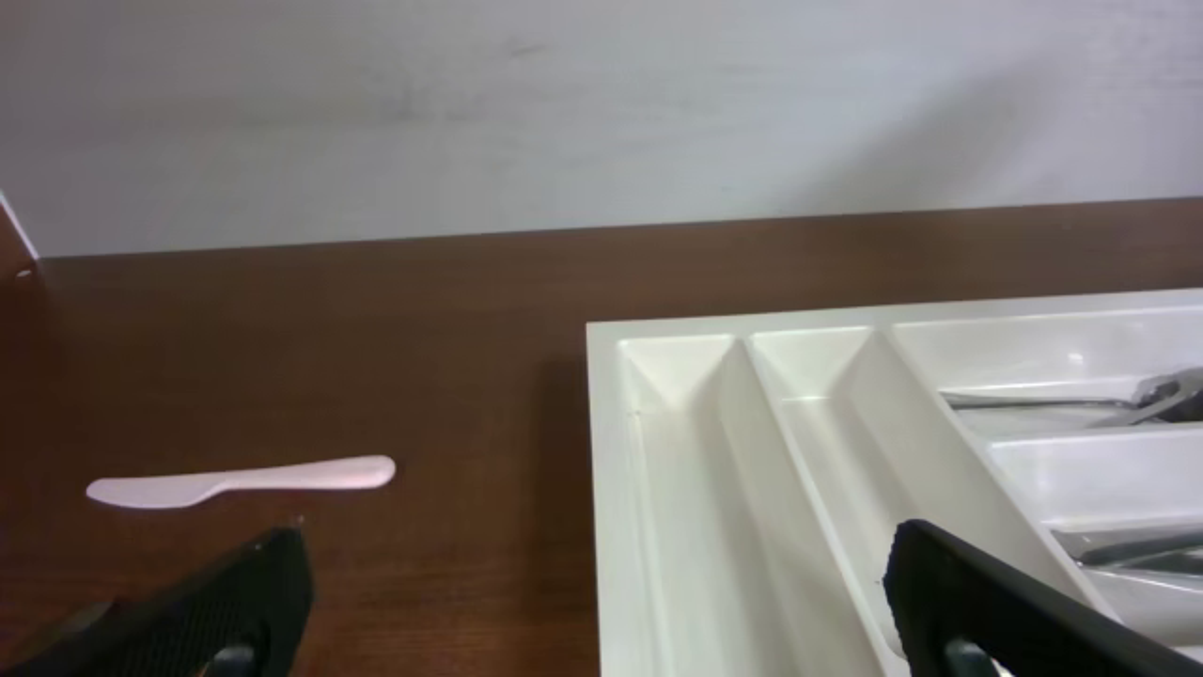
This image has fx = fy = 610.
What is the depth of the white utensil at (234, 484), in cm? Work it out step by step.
Physical size ≈ 17.0 cm
Edges: (91, 497), (393, 471)
Size in the image = sqrt((393 - 91)^2 + (497 - 471)^2) = 303 px
Depth = focal length * physical size / size in the image = 610 * 17.0 / 303 = 34.2 cm
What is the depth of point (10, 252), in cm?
58.0
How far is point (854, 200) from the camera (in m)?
0.615
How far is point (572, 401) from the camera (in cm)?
39.0
